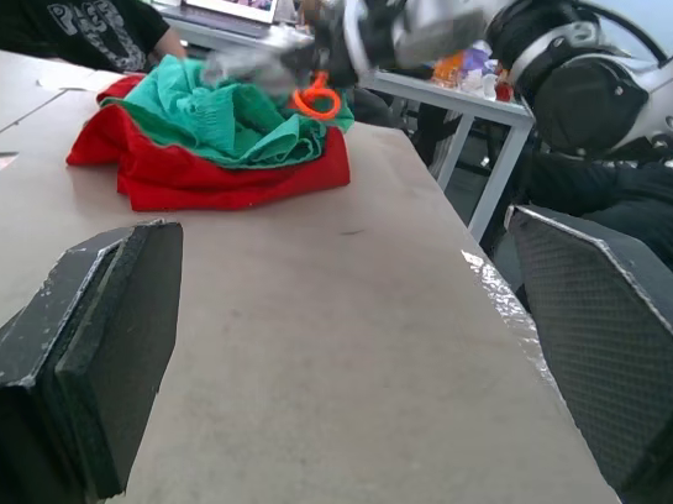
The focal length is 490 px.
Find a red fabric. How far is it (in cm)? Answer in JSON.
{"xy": [162, 177], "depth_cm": 33.9}
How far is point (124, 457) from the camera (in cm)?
6.5
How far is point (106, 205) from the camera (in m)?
0.326
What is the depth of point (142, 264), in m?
0.075
